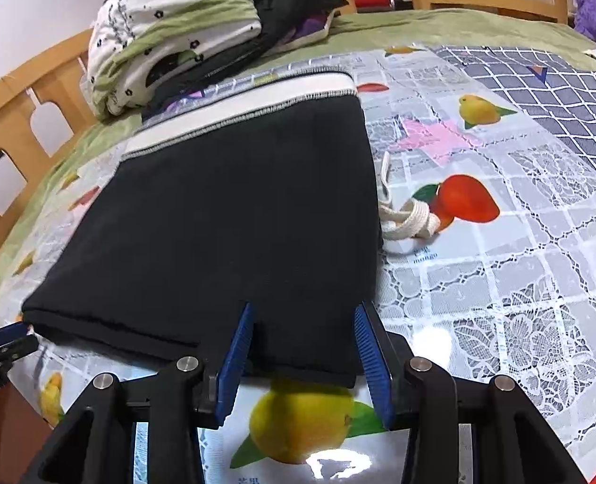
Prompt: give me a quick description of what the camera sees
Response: A gripper is facing a folded black garment on a table with a fruit-print cover, with more fabric piled behind it and wooden chairs around.

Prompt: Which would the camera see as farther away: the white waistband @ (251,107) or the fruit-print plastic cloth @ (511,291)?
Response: the white waistband

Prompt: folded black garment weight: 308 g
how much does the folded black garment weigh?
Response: The folded black garment weighs 308 g.

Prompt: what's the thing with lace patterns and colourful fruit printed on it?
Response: It's a shiny tablecloth covering the table.

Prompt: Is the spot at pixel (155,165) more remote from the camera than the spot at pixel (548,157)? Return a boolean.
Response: true

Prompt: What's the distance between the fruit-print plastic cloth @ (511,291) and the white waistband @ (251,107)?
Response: 24.8 centimetres

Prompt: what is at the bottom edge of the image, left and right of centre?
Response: black gripper fingers with blue pads

